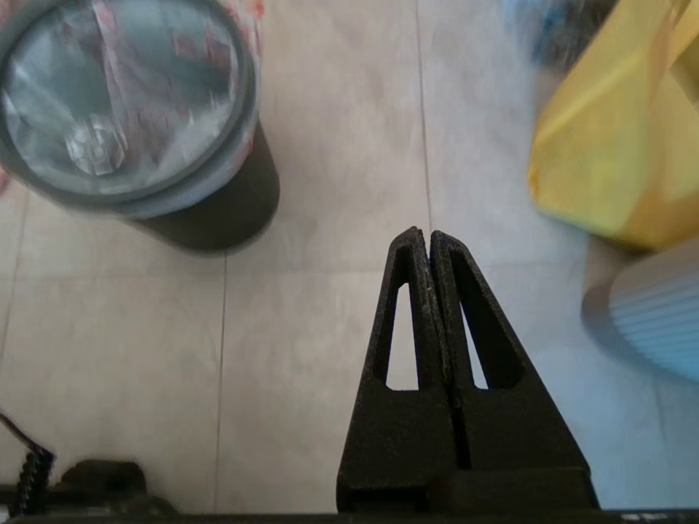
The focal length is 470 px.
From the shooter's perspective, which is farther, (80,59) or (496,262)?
(496,262)

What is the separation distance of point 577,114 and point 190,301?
1.908 ft

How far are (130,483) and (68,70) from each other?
0.473 m

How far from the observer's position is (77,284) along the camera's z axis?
705 mm

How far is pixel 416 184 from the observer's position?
27.94 inches

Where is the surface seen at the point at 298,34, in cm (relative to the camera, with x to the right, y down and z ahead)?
(-8.3, -37.2, 76.9)

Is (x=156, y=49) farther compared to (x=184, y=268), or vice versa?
(x=184, y=268)

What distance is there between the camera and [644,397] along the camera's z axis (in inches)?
24.15

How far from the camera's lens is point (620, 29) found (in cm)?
46.0

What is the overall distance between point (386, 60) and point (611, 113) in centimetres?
37.2

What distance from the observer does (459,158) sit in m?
0.711

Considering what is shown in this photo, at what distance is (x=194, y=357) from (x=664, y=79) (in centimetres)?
63.9

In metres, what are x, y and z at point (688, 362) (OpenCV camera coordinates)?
(0.371, 0.111, 0.474)

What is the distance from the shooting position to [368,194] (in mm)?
713

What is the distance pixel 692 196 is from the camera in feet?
1.378

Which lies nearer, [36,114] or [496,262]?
[36,114]

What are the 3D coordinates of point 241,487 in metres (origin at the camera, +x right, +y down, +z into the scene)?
(-0.143, 0.300, 0.631)

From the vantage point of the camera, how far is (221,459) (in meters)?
0.641

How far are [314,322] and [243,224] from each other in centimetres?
16.9

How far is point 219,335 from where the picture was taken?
0.677 meters

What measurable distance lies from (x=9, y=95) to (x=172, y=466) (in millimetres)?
474
